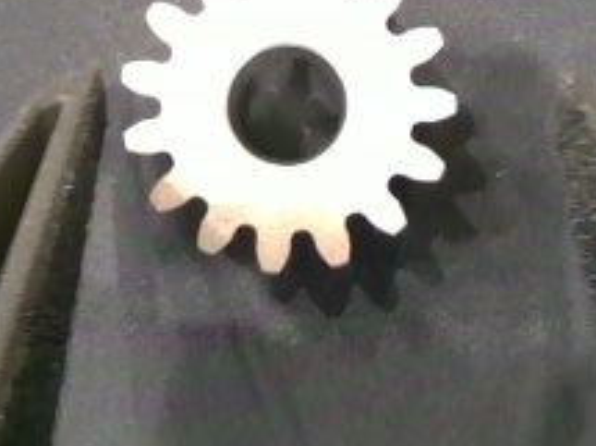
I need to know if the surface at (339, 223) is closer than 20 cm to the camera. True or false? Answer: True
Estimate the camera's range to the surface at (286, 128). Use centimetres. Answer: 13.7
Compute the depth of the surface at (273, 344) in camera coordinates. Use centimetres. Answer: 14.3
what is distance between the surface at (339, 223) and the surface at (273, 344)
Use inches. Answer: 1.5
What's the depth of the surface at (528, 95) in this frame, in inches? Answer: 5.5
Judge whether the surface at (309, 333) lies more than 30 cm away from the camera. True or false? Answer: False
